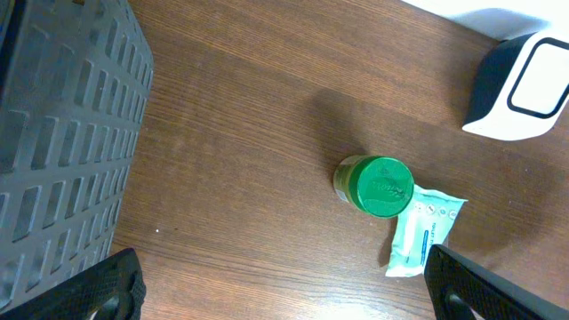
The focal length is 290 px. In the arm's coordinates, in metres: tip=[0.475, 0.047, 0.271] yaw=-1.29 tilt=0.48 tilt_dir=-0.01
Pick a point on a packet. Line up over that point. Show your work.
Packet: pixel (425, 220)
Spot straight below the gripper: (251, 187)
Error right in the image ≈ 0.231 m
Error up in the image ≈ -0.044 m
Image right, in the arm's axes = (cos(yaw), sin(yaw)) = (cos(-1.29), sin(-1.29)) = (0.277, -0.961)
Image up, in the arm's axes = (-sin(yaw), cos(yaw)) = (0.961, 0.277)
Move = error right × image right + error up × image up = 0.231 × (0.277, -0.961) + (-0.044) × (0.961, 0.277) = (0.022, -0.234) m
Goal = tip + move = (0.475, 0.047) + (0.022, -0.234) = (0.497, -0.187) m
Length of the move = √(0.022² + (-0.234)²) = 0.235 m
Lined up before moving (within 0.02 m)? 0.235 ≥ 0.02, so no
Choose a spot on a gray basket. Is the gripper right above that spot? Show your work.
Gray basket: pixel (77, 62)
Spot straight below the gripper: (251, 187)
Error right in the image ≈ -0.105 m
Error up in the image ≈ 0.087 m
Image right, in the arm's axes = (cos(yaw), sin(yaw)) = (cos(-1.29), sin(-1.29)) = (0.277, -0.961)
Image up, in the arm's axes = (-sin(yaw), cos(yaw)) = (0.961, 0.277)
Move = error right × image right + error up × image up = -0.105 × (0.277, -0.961) + 0.087 × (0.961, 0.277) = (0.055, 0.125) m
Goal = tip + move = (0.475, 0.047) + (0.055, 0.125) = (0.530, 0.172) m
Length of the move = √(0.055² + 0.125²) = 0.137 m
Lined up (within 0.02 m)? 0.137 ≥ 0.02, so no
